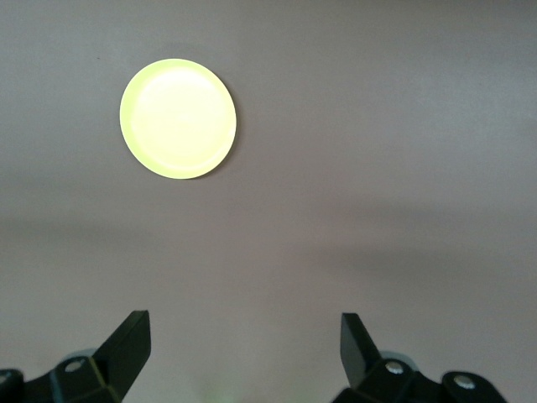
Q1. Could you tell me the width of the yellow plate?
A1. about 18.5 cm

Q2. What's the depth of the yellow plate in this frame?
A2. about 52.5 cm

